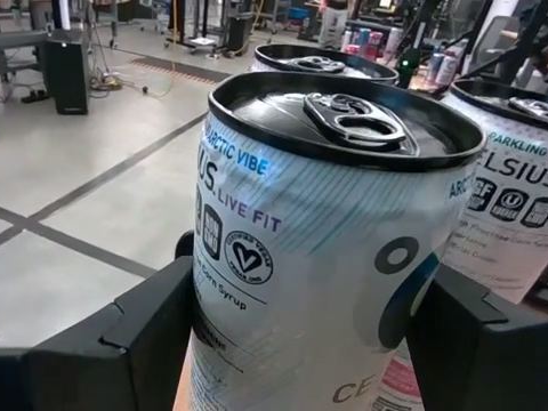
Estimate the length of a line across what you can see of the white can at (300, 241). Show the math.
Actual size ≈ 5.0 cm
Endpoints: (194, 237), (437, 248)
Size in pixels = √((437 − 194)² + (248 − 237)²) = 243 px
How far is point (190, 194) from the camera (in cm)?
219.5
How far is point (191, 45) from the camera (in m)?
5.00
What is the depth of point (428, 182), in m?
0.06
